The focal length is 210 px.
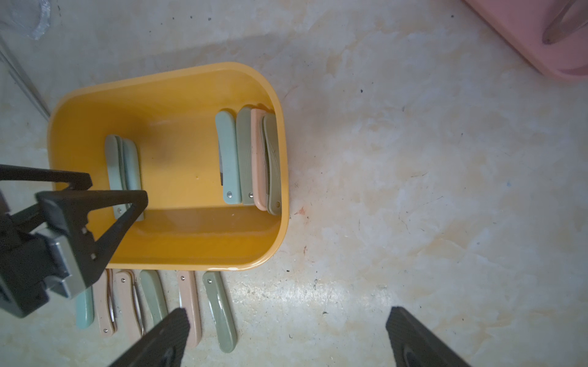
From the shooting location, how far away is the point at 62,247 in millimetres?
131

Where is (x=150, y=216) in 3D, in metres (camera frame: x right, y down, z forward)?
(-0.179, 0.030, 0.264)

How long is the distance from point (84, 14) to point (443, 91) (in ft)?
1.429

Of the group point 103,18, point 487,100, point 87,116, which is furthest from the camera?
point 103,18

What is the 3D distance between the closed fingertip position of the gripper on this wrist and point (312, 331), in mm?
181

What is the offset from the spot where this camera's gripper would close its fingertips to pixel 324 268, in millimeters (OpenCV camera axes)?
(39, 31, 137)

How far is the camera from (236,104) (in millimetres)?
222

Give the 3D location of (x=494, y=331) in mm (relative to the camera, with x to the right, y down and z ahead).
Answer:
(205, 131, 206)

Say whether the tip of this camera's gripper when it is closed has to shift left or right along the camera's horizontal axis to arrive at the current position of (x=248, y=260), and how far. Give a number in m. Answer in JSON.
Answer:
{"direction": "left", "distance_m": 0.037}

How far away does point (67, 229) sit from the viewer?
133 millimetres

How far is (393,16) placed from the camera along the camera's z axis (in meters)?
0.198

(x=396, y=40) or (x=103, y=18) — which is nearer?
(x=396, y=40)

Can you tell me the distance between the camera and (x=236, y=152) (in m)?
0.227

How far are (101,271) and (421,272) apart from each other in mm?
284

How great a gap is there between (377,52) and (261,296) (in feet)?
0.917

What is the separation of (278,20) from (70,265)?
26.5 cm

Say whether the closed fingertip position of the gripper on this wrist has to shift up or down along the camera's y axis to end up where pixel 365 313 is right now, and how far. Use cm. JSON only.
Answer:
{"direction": "down", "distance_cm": 7.6}

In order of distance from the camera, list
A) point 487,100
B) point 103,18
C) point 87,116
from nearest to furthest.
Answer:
point 487,100
point 87,116
point 103,18

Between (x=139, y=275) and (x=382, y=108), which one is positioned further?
(x=139, y=275)

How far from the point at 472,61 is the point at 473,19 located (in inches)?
1.33

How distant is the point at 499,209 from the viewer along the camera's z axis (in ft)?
0.644

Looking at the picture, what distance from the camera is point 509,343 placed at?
0.204 metres

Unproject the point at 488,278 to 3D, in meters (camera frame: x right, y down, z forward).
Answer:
(0.196, 0.081, 0.203)

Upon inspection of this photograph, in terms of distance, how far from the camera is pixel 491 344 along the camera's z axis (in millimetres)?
207

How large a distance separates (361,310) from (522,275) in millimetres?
155

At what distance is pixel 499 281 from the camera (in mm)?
201

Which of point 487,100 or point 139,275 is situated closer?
point 487,100
